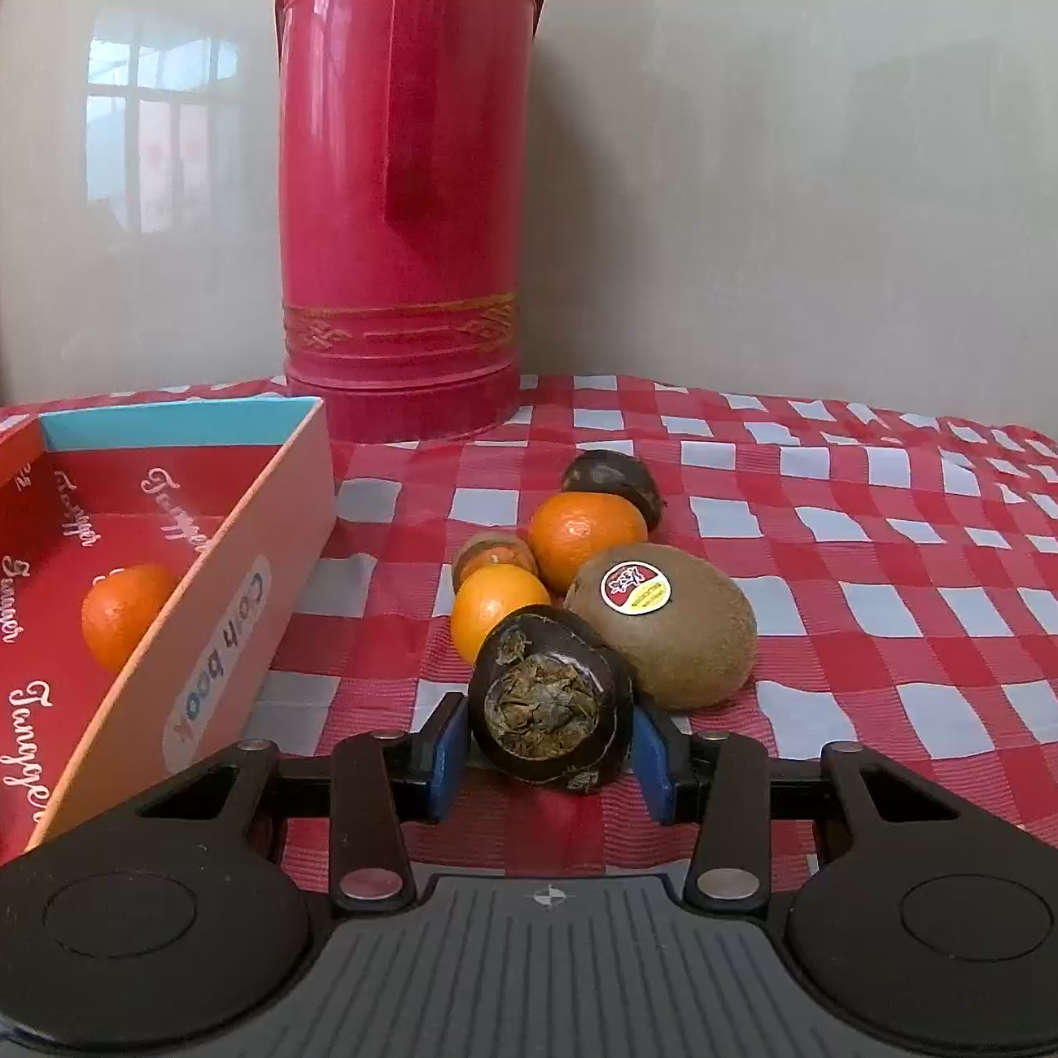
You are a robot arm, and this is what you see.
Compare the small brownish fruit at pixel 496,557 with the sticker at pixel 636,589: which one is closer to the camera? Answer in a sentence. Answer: Looking at the small brownish fruit at pixel 496,557 and the sticker at pixel 636,589, what sits nearer the lens is the sticker.
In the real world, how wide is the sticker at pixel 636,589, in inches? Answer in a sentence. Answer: Side to side, the width of the sticker at pixel 636,589 is about 0.7 inches.
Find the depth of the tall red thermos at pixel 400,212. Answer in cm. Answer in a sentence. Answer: The range from the camera to the tall red thermos at pixel 400,212 is 25.2 centimeters.
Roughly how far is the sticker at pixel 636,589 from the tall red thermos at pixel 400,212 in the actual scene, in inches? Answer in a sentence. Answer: The segment joining the sticker at pixel 636,589 and the tall red thermos at pixel 400,212 has a length of 8.6 inches.
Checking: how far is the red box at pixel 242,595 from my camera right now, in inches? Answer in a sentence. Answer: The camera is separated from the red box at pixel 242,595 by 6.2 inches.
